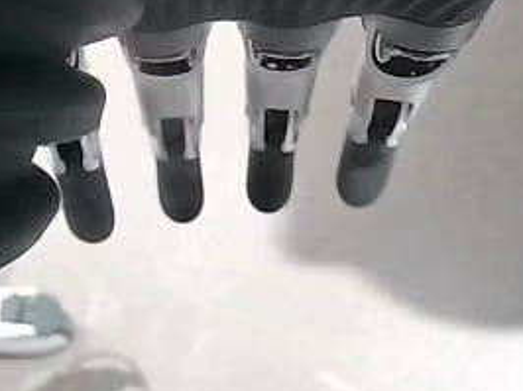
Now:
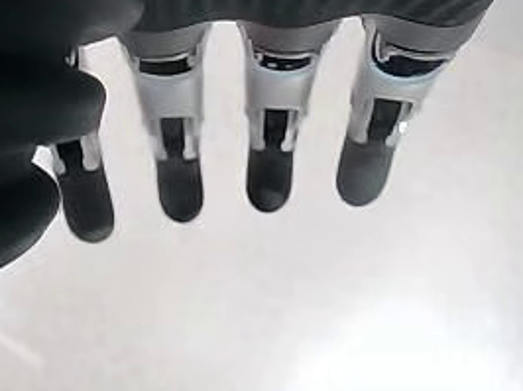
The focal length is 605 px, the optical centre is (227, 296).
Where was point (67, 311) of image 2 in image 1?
[370, 324]
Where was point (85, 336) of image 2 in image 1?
[388, 349]
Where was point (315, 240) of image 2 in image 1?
out of view
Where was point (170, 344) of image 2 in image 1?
[479, 359]
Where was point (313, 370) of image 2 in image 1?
out of view
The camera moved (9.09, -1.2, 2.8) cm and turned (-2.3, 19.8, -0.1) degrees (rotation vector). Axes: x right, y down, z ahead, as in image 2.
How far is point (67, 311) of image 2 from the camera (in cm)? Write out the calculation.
Match in image 1: (370, 324)
Lens distortion: small
With the camera's turn undone = (370, 324) rotated by (2.3, -19.8, 0.1) degrees = (158, 299)
Shift in x = 158 − 67 = 91 px
Pixels from centre = 158 − 227 = -69 px
Depth = (focal length × move right − pixels from centre × move ahead) ÷ shift = (605 × 9.09 − (-69) × 2.8) ÷ 91 = (5499.45 − (-193.2)) ÷ 91 = 5692.65 ÷ 91 = 62.6 cm
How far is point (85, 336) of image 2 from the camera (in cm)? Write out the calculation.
Match in image 1: (388, 349)
Lens distortion: small
With the camera's turn undone = (388, 349) rotated by (2.3, -19.8, 0.1) degrees = (175, 323)
Shift in x = 175 − 85 = 90 px
Pixels from centre = 175 − 227 = -52 px
Depth = (focal length × move right − pixels from centre × move ahead) ÷ shift = (605 × 9.09 − (-52) × 2.8) ÷ 90 = (5499.45 − (-145.6)) ÷ 90 = 5645.05 ÷ 90 = 62.7 cm
